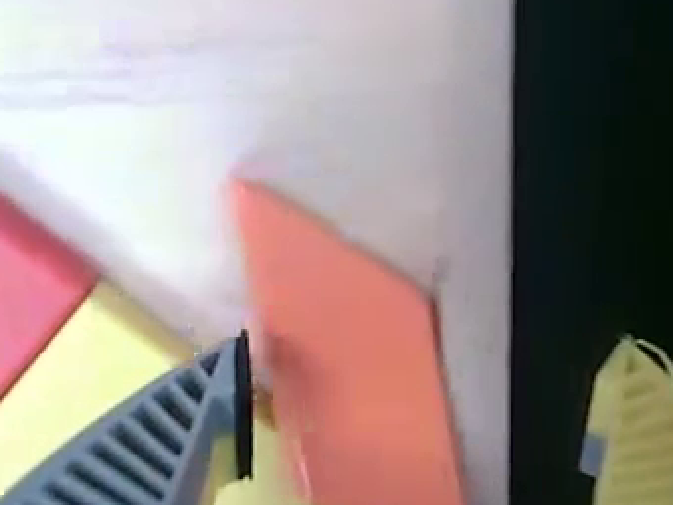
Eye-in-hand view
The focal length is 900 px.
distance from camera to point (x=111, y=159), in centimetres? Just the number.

12.8

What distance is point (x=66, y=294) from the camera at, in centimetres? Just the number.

12.7

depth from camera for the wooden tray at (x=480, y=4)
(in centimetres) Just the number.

12.5

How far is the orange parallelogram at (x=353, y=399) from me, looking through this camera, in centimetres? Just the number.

14.2

